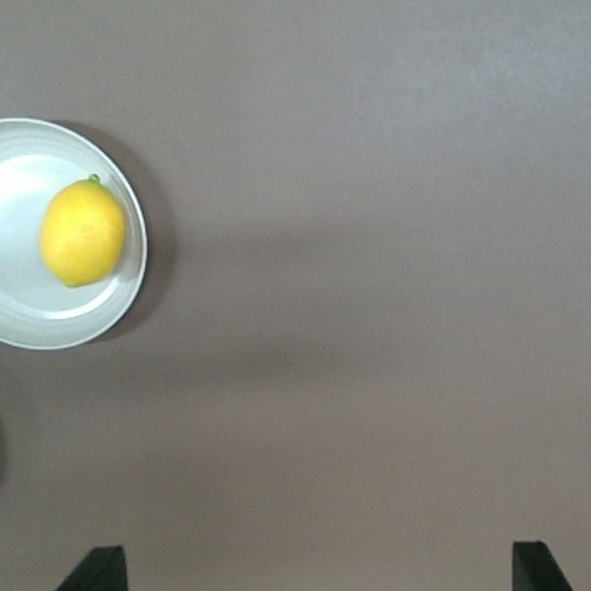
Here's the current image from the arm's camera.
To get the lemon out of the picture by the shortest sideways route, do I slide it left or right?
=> left
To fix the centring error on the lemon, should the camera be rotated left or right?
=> left
